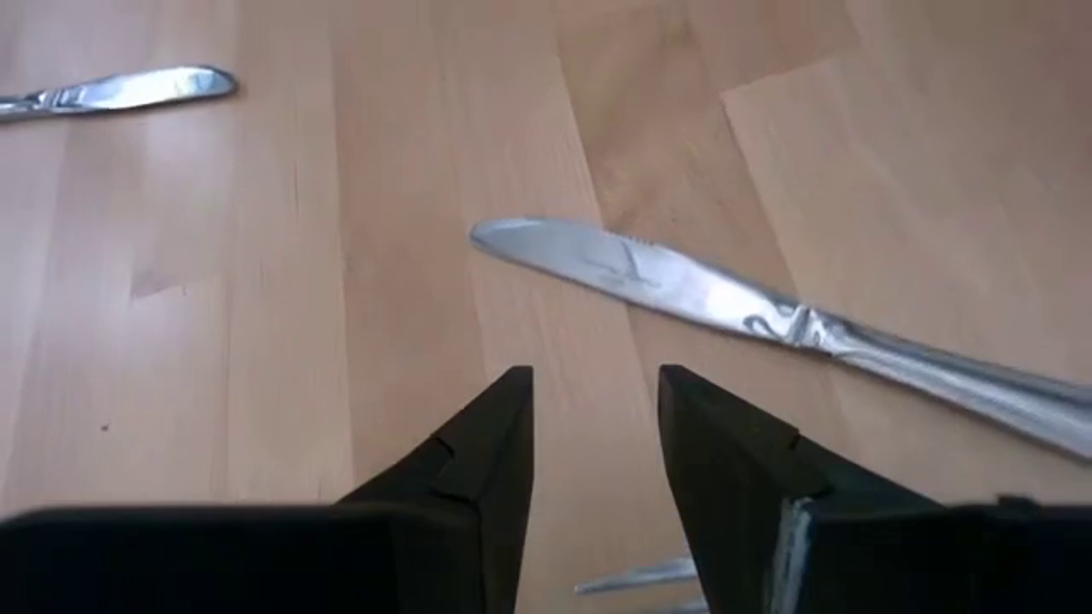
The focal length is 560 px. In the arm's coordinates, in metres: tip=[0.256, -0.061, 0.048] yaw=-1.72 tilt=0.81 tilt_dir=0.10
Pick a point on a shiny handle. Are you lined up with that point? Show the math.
Shiny handle: at (1041, 406)
Going straight down, the gripper lands at: (626, 442)
Offset right in the picture ≈ 0.097 m
Offset up in the picture ≈ 0.005 m
Picture right, in the arm's axes = (cos(yaw), sin(yaw)) = (cos(-1.72), sin(-1.72)) = (-0.149, -0.989)
Picture up, in the arm's axes = (-sin(yaw), cos(yaw)) = (0.989, -0.149)
Move = offset right * picture right + offset up * picture up = 0.097 * (-0.149, -0.989) + 0.005 * (0.989, -0.149) = (-0.010, -0.097) m
New position = tip + move = (0.256, -0.061) + (-0.010, -0.097) = (0.246, -0.158) m
Length of the move = sqrt((-0.010)^2 + (-0.097)^2) = 0.098 m
Lined up (within 0.02 m)? 0.098 >= 0.02, so no
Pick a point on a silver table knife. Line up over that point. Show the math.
Silver table knife: at (180, 84)
Going straight down, the gripper lands at: (626, 442)
Offset right in the picture ≈ -0.191 m
Offset up in the picture ≈ 0.164 m
Picture right, in the arm's axes = (cos(yaw), sin(yaw)) = (cos(-1.72), sin(-1.72)) = (-0.149, -0.989)
Picture up, in the arm's axes = (-sin(yaw), cos(yaw)) = (0.989, -0.149)
Move = offset right * picture right + offset up * picture up = -0.191 * (-0.149, -0.989) + 0.164 * (0.989, -0.149) = (0.191, 0.164) m
New position = tip + move = (0.256, -0.061) + (0.191, 0.164) = (0.447, 0.103) m
Length of the move = sqrt(0.191^2 + 0.164^2) = 0.252 m
Lined up before moving (within 0.02 m)? 0.252 >= 0.02, so no
